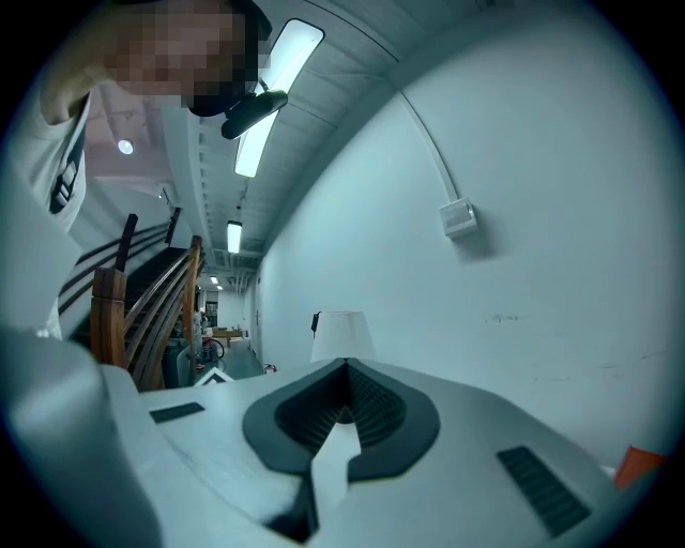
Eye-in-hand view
Q1. what is distance of the surface at 481,223 to the camera
Use a full sentence.
A1. Seen from the camera, the surface at 481,223 lies at a depth of 13.2 in.

Q2. If you measured straight from the surface at 302,299 to the surface at 382,177 with a ruler, what would you get? Use a full sentence.
A2. The straight-line distance between the surface at 302,299 and the surface at 382,177 is 38.4 in.

Q3. camera to the surface at 460,308 distance pls
Use a full sentence.
A3. Looking through the camera, the surface at 460,308 is about 14.4 in away.

Q4. Between the surface at 209,300 and the surface at 481,223, how far is it? Use a full sentence.
A4. The surface at 481,223 and the surface at 209,300 sit about 189.4 in from each other.

Q5. What is the distance between the camera and the surface at 209,300? Use a full sentence.
A5. Along the camera's viewing axis, the surface at 209,300 is 128.9 in out.

